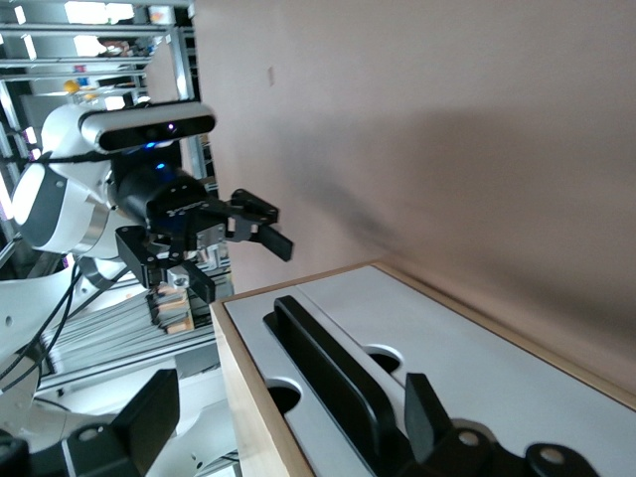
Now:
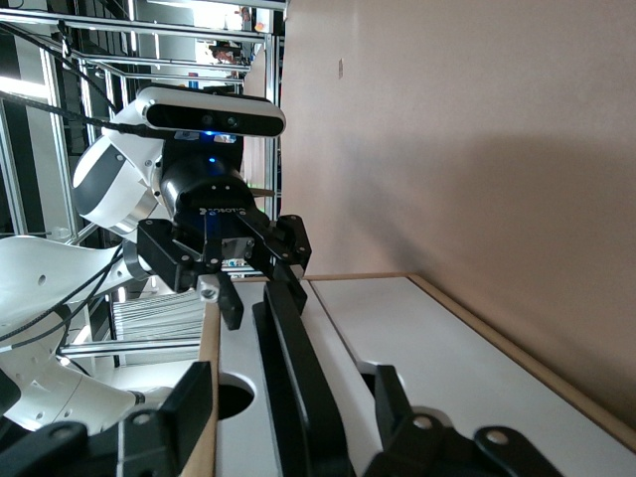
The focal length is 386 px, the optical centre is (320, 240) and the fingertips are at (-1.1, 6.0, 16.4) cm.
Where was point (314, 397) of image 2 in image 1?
[366, 387]
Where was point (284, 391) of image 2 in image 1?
[326, 384]
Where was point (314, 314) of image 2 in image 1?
[313, 313]
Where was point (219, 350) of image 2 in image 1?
[253, 360]
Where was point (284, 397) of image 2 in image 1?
[328, 388]
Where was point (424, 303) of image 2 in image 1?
[395, 287]
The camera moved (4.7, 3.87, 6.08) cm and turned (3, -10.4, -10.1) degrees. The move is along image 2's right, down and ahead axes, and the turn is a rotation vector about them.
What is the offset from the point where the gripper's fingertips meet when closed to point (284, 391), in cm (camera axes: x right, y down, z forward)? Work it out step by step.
Same point in image 1: (326, 384)
Lens distortion: small
Corrected for the turn = (326, 384) rotated by (-3, 10.4, 10.1) degrees = (369, 415)
Shift in x = 369 − 284 = 85 px
Pixels from centre = 369 − 320 = 49 px
Depth = (focal length × move right − pixels from centre × move ahead) ÷ shift = (386 × 4.7 − 49 × 6.08) ÷ 85 = (1814.2 − 297.92) ÷ 85 = 1516.28 ÷ 85 = 17.8 cm
Right of the camera = (x − centre x) × depth ÷ focal length = (284 − 320) × 17.8 ÷ 386 = -1.7 cm
Down from the camera = (y − centre y) × depth ÷ focal length = (391 − 240) × 17.8 ÷ 386 = 7.0 cm
Offset = (right, down, depth) − fingertips = (-1.7, 7.0, 17.8) − (-1.1, 6.0, 16.4) = (-0.6, 1.0, 1.4) cm
If I closed now, would that point be between the fingertips? maybe
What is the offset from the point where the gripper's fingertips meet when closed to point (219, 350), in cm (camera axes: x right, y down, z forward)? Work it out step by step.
Same point in image 1: (253, 360)
Lens distortion: small
Corrected for the turn = (253, 360) rotated by (-3, 10.4, 10.1) degrees = (301, 372)
Shift in x = 301 − 219 = 82 px
Pixels from centre = 301 − 320 = -19 px
Depth = (focal length × move right − pixels from centre × move ahead) ÷ shift = (386 × 4.7 − (-19) × 6.08) ÷ 82 = (1814.2 − (-115.52)) ÷ 82 = 1929.72 ÷ 82 = 23.5 cm
Right of the camera = (x − centre x) × depth ÷ focal length = (219 − 320) × 23.5 ÷ 386 = -6.1 cm
Down from the camera = (y − centre y) × depth ÷ focal length = (350 − 240) × 23.5 ÷ 386 = 6.7 cm
Offset = (right, down, depth) − fingertips = (-6.1, 6.7, 23.5) − (-1.1, 6.0, 16.4) = (-5.0, 0.7, 7.1) cm
If I closed now, would that point be between the fingertips? no
